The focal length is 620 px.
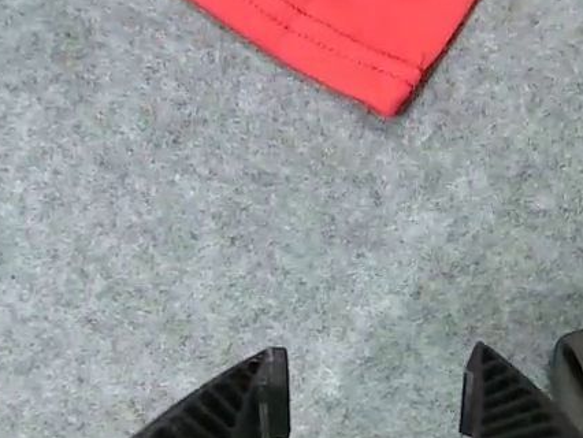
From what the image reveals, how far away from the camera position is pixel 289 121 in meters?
0.210

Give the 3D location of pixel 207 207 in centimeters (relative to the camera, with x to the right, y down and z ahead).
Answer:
(-2.9, -0.4, 21.5)

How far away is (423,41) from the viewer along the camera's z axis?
19.8 centimetres

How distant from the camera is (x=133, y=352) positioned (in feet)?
0.720

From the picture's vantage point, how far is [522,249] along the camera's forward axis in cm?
20.1

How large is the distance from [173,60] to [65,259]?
78 mm

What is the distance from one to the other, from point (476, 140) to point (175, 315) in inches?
4.63

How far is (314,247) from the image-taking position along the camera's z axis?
0.210 metres

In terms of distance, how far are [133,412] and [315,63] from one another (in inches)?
5.33

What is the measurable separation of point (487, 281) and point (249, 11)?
0.386 feet

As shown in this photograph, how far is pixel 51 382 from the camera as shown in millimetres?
224

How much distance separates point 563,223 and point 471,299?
0.125ft

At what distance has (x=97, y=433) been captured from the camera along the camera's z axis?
222 mm

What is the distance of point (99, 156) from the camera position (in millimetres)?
219

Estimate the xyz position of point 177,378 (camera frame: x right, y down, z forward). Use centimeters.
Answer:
(-4.0, 5.6, 21.8)

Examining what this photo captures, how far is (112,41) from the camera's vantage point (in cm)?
21.7

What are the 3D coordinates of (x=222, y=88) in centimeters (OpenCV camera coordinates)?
(-2.3, -4.4, 21.3)
